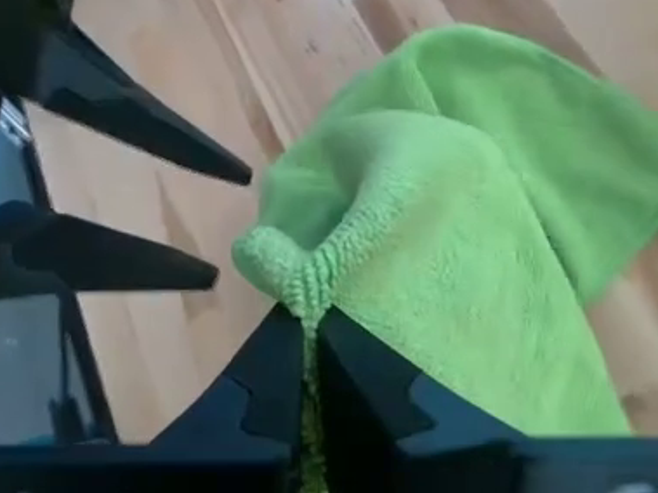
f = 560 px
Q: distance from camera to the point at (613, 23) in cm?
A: approximately 30 centimeters
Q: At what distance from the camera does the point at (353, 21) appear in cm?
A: approximately 36 centimeters
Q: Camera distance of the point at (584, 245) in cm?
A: approximately 30 centimeters
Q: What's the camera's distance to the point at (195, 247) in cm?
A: approximately 40 centimeters
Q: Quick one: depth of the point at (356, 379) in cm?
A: approximately 7 centimeters
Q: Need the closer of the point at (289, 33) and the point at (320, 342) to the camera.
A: the point at (320, 342)
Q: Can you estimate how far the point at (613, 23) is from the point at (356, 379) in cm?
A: approximately 30 centimeters
